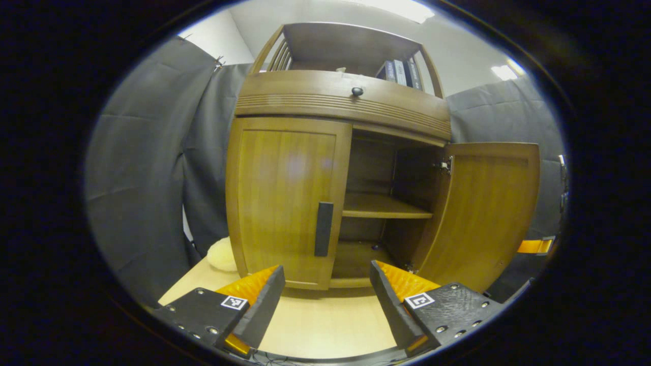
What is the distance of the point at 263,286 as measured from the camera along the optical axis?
8.9cm

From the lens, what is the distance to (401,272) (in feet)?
0.33

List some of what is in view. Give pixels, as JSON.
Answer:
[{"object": "pale worktop", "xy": [326, 320]}, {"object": "bare shelf", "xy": [381, 206]}]

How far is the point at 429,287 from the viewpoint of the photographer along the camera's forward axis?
0.07 m
